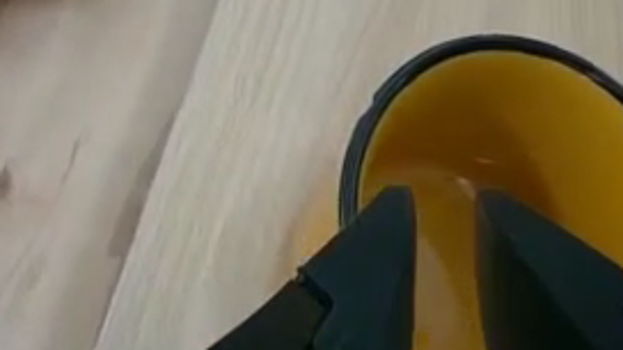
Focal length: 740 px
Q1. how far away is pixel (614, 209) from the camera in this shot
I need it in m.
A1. approximately 0.235 m

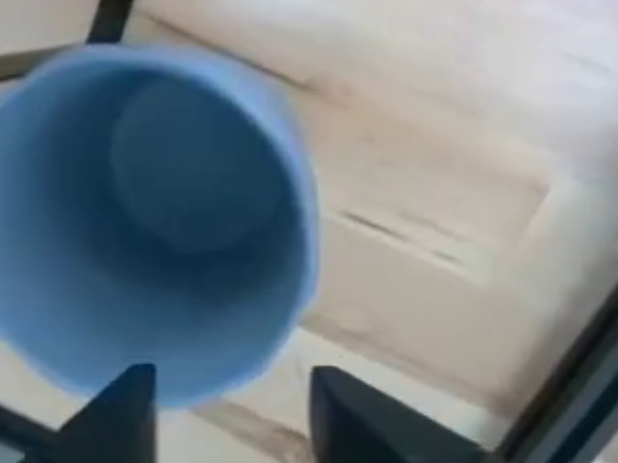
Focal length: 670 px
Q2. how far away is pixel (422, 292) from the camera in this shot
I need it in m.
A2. approximately 0.255 m

